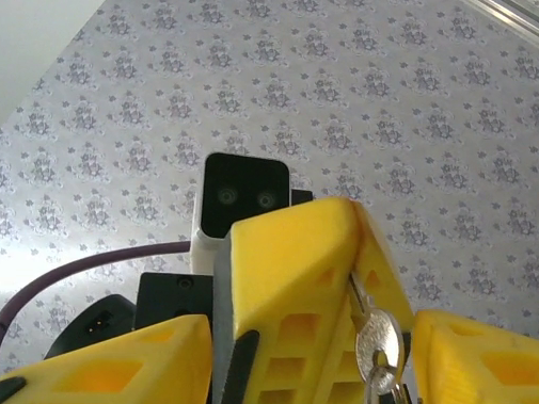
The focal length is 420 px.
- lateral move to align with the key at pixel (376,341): 0.014m to the right
